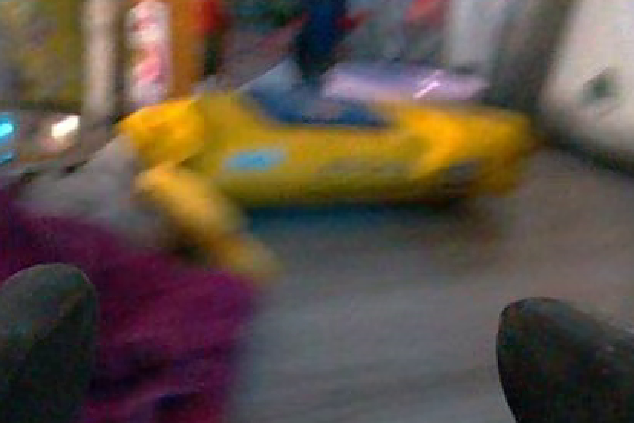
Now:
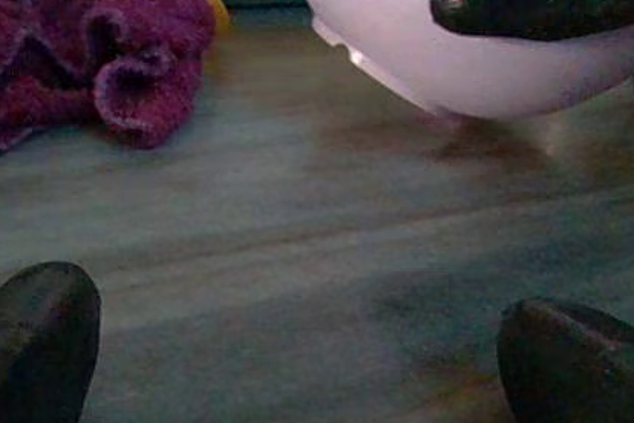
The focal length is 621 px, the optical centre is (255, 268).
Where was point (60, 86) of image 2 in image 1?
[94, 389]
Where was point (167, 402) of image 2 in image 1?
out of view
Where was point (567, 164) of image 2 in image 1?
out of view
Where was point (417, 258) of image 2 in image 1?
out of view
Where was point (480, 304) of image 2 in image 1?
out of view
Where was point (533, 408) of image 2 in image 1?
on the gripper
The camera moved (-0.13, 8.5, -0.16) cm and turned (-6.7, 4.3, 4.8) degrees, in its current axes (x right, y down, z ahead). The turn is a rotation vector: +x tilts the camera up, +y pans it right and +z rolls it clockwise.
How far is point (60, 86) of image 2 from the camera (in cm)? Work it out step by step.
Match in image 1: (94, 389)
Lens distortion: small
With the camera's turn undone = (94, 389) rotated by (6.7, -4.3, -4.8) degrees = (54, 332)
Shift in y = 332 − 86 = 246 px
Pixels from centre = 332 − 268 = 64 px
Depth = (focal length × move down − pixels from centre × move ahead) / shift = (621 × 8.5 − 64 × (-0.16)) / 246 = (5278.5 − (-10.24)) / 246 = 5288.74 / 246 = 21.5 cm
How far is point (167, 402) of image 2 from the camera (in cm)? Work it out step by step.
Match in image 1: out of view, so can't triangulate
Estimated depth ≈ 10.3 cm
